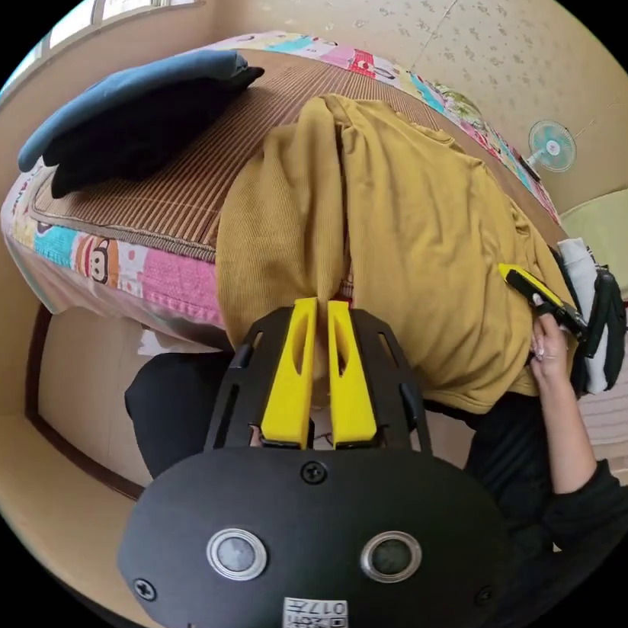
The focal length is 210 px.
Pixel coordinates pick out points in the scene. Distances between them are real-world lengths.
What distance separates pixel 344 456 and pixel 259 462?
2.4cm

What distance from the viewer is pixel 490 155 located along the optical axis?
0.524m

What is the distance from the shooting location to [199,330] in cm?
20.0

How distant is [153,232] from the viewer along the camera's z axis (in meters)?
0.151

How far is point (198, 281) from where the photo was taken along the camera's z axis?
163 mm

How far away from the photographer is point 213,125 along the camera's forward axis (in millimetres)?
210

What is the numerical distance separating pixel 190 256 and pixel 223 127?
0.706ft

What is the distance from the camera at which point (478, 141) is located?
21.21 inches

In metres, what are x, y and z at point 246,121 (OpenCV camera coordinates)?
(-0.102, -0.275, 0.225)

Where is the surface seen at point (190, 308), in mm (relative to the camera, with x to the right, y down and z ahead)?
(-106, -4, 169)

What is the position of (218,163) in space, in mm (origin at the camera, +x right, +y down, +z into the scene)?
(-109, -166, 190)

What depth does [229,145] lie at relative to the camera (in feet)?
0.666

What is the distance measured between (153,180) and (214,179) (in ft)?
0.239

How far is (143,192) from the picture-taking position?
15.9 centimetres

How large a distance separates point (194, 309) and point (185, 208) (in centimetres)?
9.5

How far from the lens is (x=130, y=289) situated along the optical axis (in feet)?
0.515
